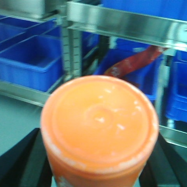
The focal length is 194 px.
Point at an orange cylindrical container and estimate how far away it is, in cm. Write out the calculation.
Pixel: (100, 129)
Edge pixels: (41, 131), (158, 131)
Span in pixels = 158 - 41 = 117 px
True span ≈ 5.0 cm
Distance = focal length · true span / span in pixels = 194 · 5.0 / 117 = 8.3 cm
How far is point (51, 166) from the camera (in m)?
0.087
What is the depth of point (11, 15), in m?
0.924
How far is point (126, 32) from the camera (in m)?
0.717
